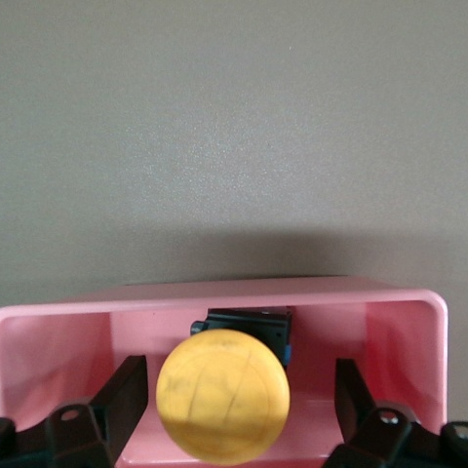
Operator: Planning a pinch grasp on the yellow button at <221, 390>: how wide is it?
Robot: Edge to edge, the yellow button at <221, 390> spans 39 millimeters.
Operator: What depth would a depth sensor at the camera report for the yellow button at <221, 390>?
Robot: The estimated depth of the yellow button at <221, 390> from the camera is 108 millimeters.
